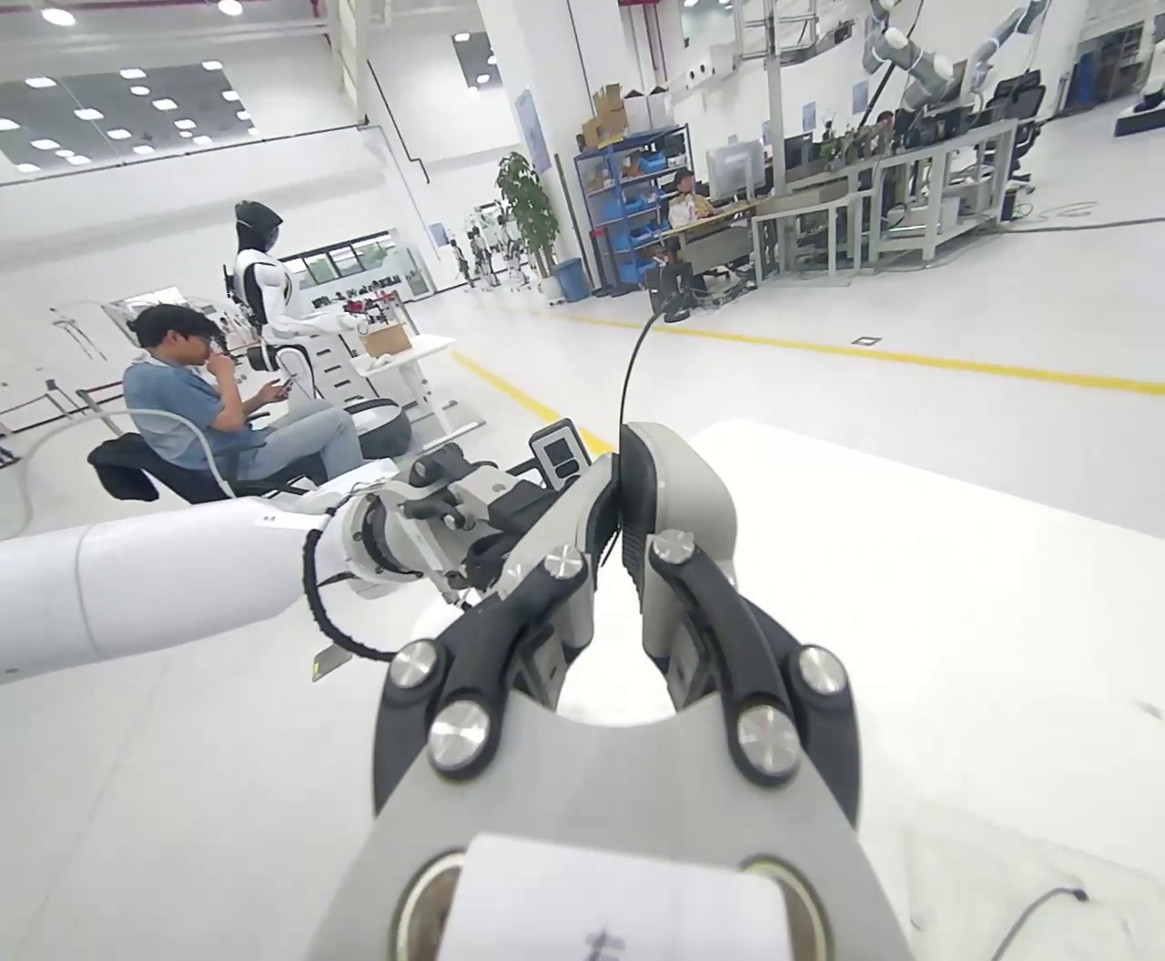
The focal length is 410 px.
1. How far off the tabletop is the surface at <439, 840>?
30.2 cm
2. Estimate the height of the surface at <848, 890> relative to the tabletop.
28.8 cm
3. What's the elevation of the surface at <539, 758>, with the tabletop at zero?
30.0 cm
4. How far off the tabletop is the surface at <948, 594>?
0.0 cm
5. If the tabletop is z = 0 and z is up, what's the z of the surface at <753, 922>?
29.3 cm
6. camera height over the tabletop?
36.0 cm
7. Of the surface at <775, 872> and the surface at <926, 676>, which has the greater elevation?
the surface at <775, 872>
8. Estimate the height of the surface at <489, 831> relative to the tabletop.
30.0 cm
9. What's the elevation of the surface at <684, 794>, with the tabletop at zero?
29.5 cm
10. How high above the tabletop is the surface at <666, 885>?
29.5 cm
